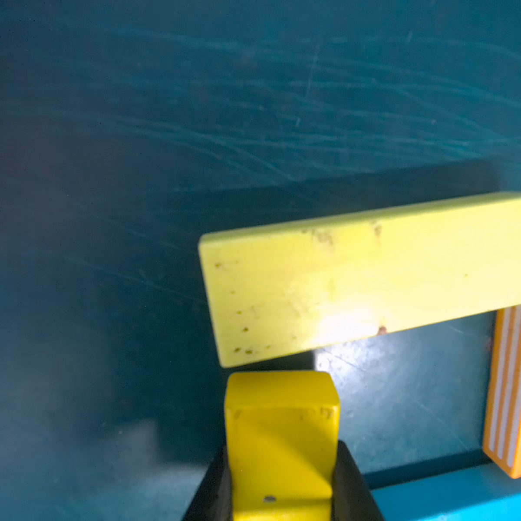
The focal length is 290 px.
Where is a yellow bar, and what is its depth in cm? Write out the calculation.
Position in the image: (315, 283)
Opposite edges: (371, 211), (391, 332)
Apparent span = √((391 − 371)² + (332 − 211)²) = 123 px
Actual span ≈ 2.9 cm
Distance from the camera = focal length × actual span ÷ apparent span = 290 × 2.9 ÷ 123 = 6.8 cm
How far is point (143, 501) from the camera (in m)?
0.093
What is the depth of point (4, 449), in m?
0.079
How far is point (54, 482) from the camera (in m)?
0.085
